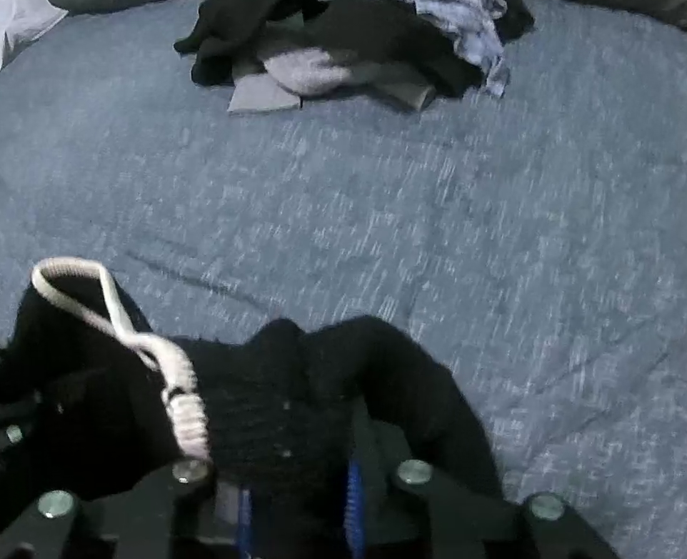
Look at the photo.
Query: the spot at 526,274 or the spot at 494,21 nearer to camera
Result: The spot at 526,274.
Query: Please estimate how far the spot at 203,56 lies from the spot at 155,316.
Result: 33.5 centimetres.
Query: Which one is closer to the lens, the spot at 381,71 or the spot at 155,316, in this image?
Result: The spot at 155,316.
